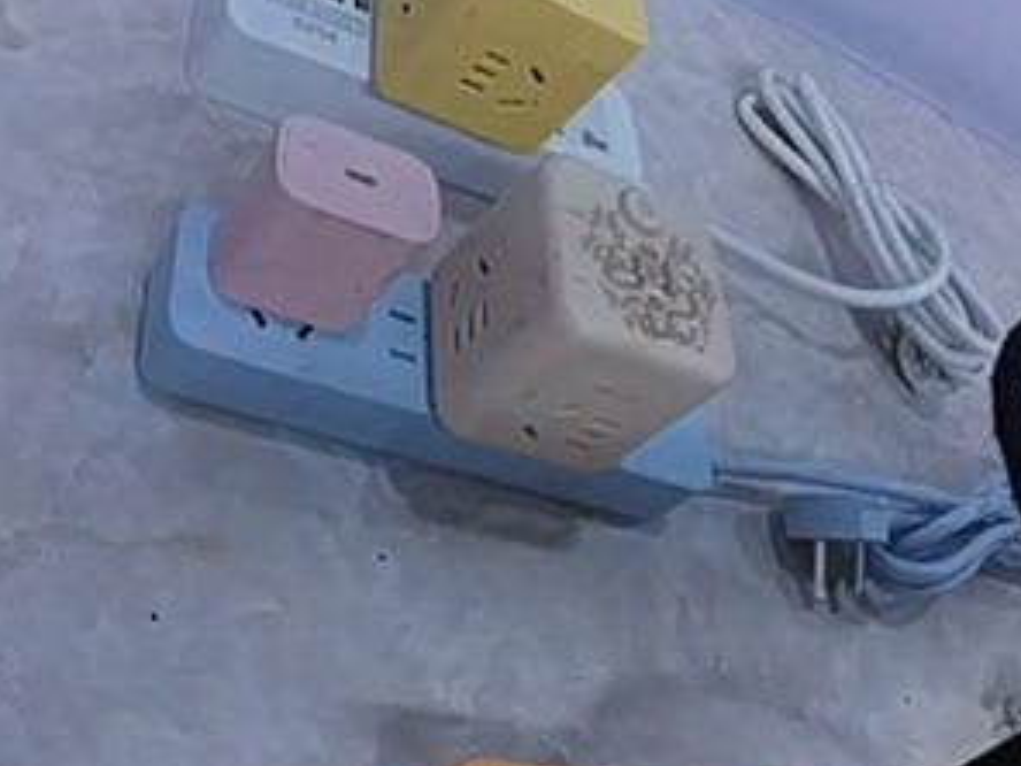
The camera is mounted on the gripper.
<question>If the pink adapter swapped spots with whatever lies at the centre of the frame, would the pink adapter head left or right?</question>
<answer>Right.</answer>
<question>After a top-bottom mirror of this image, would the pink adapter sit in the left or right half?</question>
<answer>Left.</answer>
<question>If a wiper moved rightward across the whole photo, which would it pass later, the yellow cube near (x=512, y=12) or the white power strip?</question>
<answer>The yellow cube.</answer>
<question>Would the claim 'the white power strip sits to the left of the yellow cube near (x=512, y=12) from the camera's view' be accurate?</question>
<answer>Yes.</answer>
